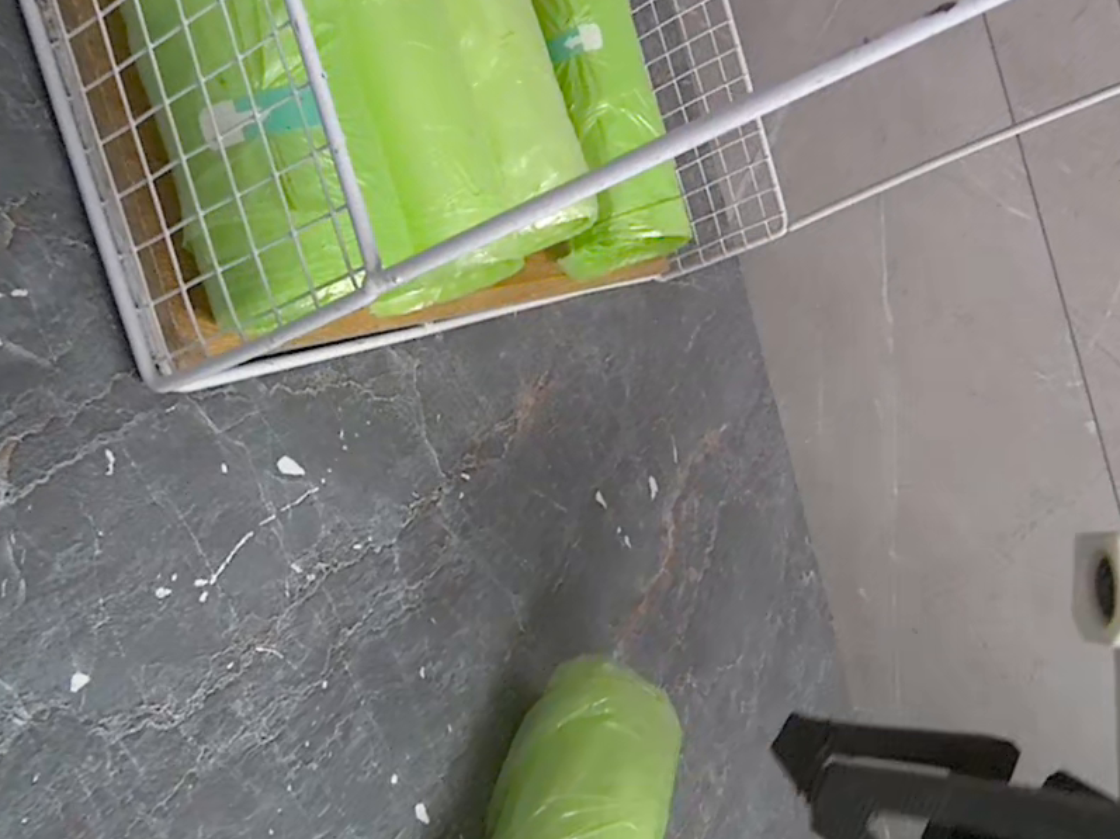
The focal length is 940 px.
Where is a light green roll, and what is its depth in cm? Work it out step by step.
Pixel: (274, 253)
Edges: (134, 49), (282, 7)
Size in pixels = √((282 − 134)² + (49 − 7)²) = 154 px
Actual size ≈ 3.6 cm
Distance = focal length × actual size / size in pixels = 940 × 3.6 / 154 = 22.0 cm
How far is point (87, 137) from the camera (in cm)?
23.8
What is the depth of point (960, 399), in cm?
62.6
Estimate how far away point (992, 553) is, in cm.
62.2
